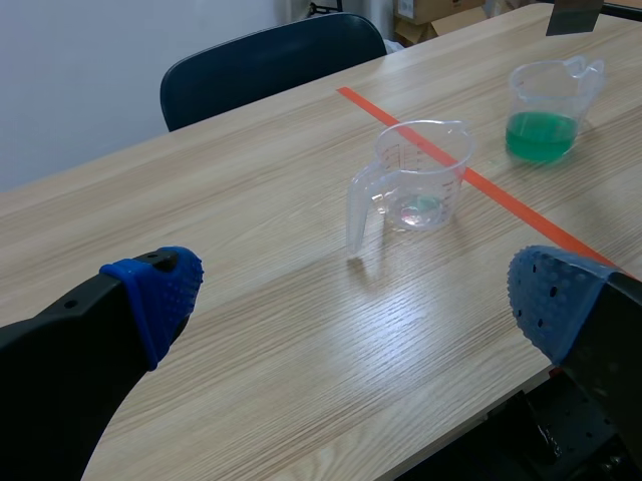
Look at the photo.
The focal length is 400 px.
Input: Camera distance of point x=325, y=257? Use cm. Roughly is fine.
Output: 41 centimetres
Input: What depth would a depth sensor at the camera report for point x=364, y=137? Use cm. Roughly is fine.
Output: 55 centimetres
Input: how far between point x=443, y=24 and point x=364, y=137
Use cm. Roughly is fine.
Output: 204 centimetres
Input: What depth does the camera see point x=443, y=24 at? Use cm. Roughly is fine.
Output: 217 centimetres
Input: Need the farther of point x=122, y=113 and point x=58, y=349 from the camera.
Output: point x=122, y=113
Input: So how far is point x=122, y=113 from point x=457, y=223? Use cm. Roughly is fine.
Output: 87 centimetres
